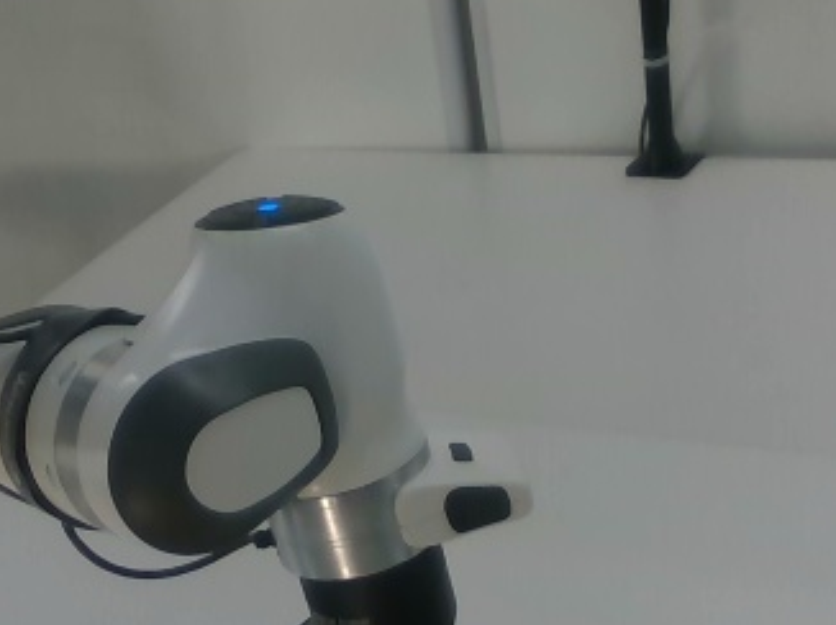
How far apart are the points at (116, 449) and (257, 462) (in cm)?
6.1
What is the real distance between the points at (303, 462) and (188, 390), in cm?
6.4
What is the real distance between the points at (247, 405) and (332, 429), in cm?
5.7
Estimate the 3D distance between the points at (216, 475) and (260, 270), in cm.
9.3
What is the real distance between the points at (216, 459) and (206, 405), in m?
0.023
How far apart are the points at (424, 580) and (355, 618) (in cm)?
3.9
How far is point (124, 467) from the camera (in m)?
0.642
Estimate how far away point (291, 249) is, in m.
0.674
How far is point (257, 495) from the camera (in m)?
0.665
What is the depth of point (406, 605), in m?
0.763
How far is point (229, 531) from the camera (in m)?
0.670
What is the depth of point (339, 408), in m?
0.704
